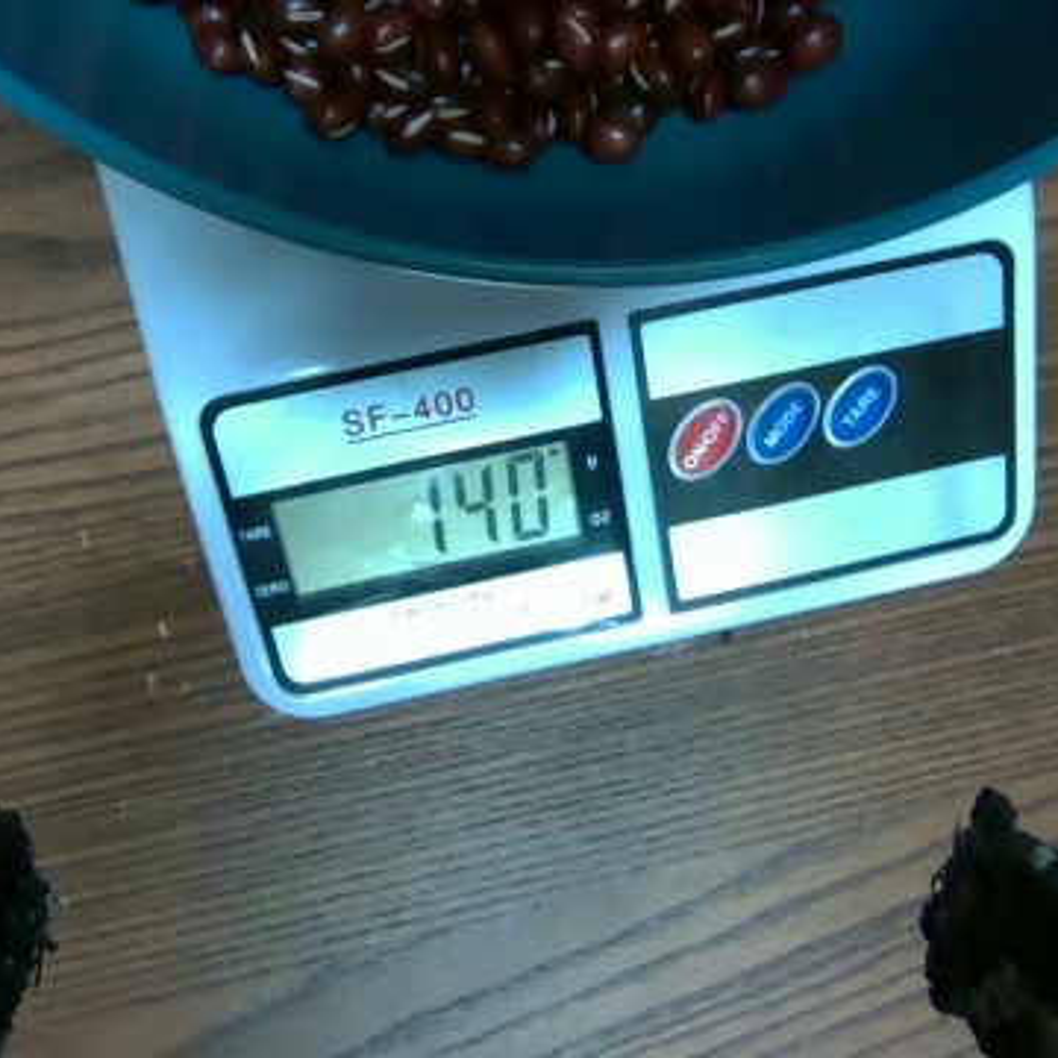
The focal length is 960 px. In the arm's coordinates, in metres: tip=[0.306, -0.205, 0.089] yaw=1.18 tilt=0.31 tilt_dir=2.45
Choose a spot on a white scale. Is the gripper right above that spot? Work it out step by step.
White scale: at (527, 480)
Where the gripper would land: (463, 638)
Gap right in the image ≈ 0.011 m
Gap up in the image ≈ 0.031 m
Image right, in the arm's axes = (cos(yaw), sin(yaw)) = (cos(1.18), sin(1.18)) = (0.381, 0.925)
Image up, in the arm's axes = (-sin(yaw), cos(yaw)) = (-0.925, 0.381)
Move = gap right × image right + gap up × image up = 0.011 × (0.381, 0.925) + 0.031 × (-0.925, 0.381) = (-0.024, 0.022) m
Goal = tip + move = (0.306, -0.205) + (-0.024, 0.022) = (0.282, -0.183) m
Distance to move = √((-0.024)² + 0.022²) = 0.033 m
Lined up (within 0.02 m)? 0.033 ≥ 0.02, so no
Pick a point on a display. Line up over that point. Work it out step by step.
Display: at (477, 509)
Where the gripper would land: (463, 638)
Gap right in the image ≈ 0.002 m
Gap up in the image ≈ 0.025 m
Image right, in the arm's axes = (cos(yaw), sin(yaw)) = (cos(1.18), sin(1.18)) = (0.381, 0.925)
Image up, in the arm's axes = (-sin(yaw), cos(yaw)) = (-0.925, 0.381)
Move = gap right × image right + gap up × image up = 0.002 × (0.381, 0.925) + 0.025 × (-0.925, 0.381) = (-0.022, 0.011) m
Goal = tip + move = (0.306, -0.205) + (-0.022, 0.011) = (0.284, -0.194) m
Distance to move = √((-0.022)² + 0.011²) = 0.025 m
Already lined up (within 0.02 m)? 0.025 ≥ 0.02, so no
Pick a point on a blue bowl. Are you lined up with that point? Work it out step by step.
Blue bowl: at (971, 89)
Where the gripper would land: (463, 638)
Gap right in the image ≈ 0.052 m
Gap up in the image ≈ 0.081 m
Image right, in the arm's axes = (cos(yaw), sin(yaw)) = (cos(1.18), sin(1.18)) = (0.381, 0.925)
Image up, in the arm's axes = (-sin(yaw), cos(yaw)) = (-0.925, 0.381)
Move = gap right × image right + gap up × image up = 0.052 × (0.381, 0.925) + 0.081 × (-0.925, 0.381) = (-0.055, 0.079) m
Goal = tip + move = (0.306, -0.205) + (-0.055, 0.079) = (0.251, -0.126) m
Distance to move = √((-0.055)² + 0.079²) = 0.096 m
Lined up (within 0.02 m)? 0.096 ≥ 0.02, so no
